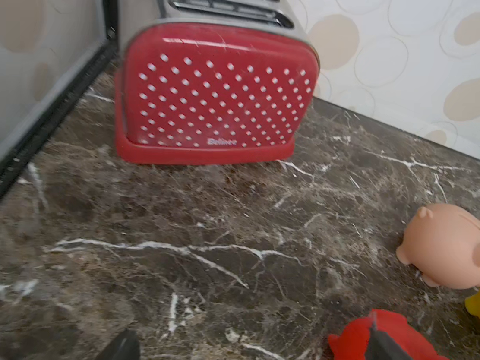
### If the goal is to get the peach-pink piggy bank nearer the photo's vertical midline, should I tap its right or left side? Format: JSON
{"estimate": "right"}

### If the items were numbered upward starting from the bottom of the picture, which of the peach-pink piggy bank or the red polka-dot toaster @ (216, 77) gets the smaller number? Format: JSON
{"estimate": "the peach-pink piggy bank"}

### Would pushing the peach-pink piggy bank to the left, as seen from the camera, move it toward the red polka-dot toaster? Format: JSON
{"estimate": "yes"}

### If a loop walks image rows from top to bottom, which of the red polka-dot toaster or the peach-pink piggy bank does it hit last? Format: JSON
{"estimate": "the peach-pink piggy bank"}

